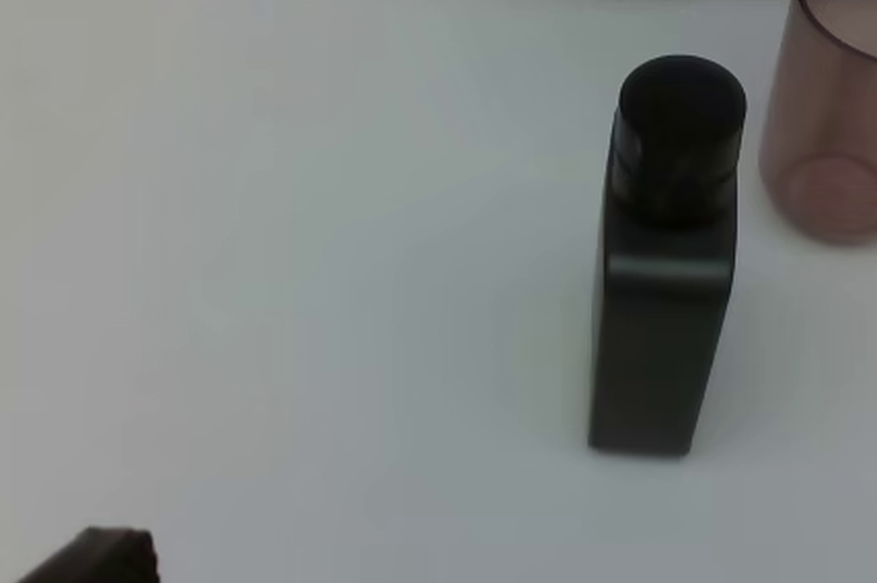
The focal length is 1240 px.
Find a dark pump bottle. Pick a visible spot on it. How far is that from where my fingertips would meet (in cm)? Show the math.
Where the fingertips would meet: pixel (558, 558), depth ≈ 12.4 cm
Dark pump bottle: pixel (668, 198), depth ≈ 30.6 cm
Ahead = object depth − fingertip depth = 30.6 − 12.4 = 18.2 cm
Right of the fingertips ≈ 3.2 cm
Down from the fingertips ≈ -4.4 cm
Straight-line distance = √(ahead² + right² + down²) = √(18.2² + 3.2² + (-4.4)²) = 19.0 cm
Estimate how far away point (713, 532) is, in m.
0.370
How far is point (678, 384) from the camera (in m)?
0.348
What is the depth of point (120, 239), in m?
0.431
